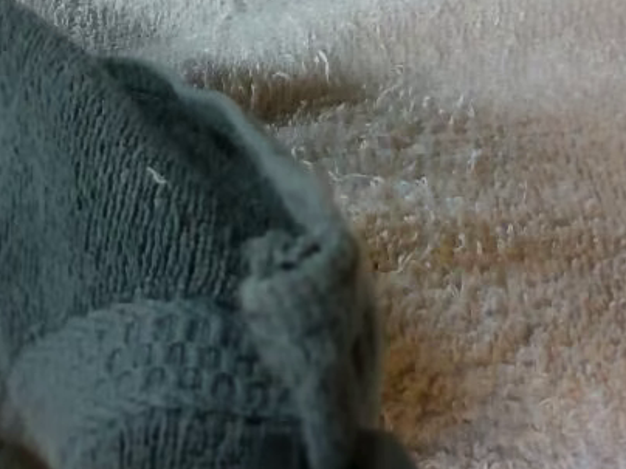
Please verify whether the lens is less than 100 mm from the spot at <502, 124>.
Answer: No.
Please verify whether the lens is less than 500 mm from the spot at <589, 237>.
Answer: Yes.
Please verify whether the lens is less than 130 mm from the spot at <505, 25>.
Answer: No.
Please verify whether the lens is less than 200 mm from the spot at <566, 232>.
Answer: No.
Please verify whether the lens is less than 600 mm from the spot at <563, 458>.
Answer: Yes.
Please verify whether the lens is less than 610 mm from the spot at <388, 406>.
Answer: Yes.
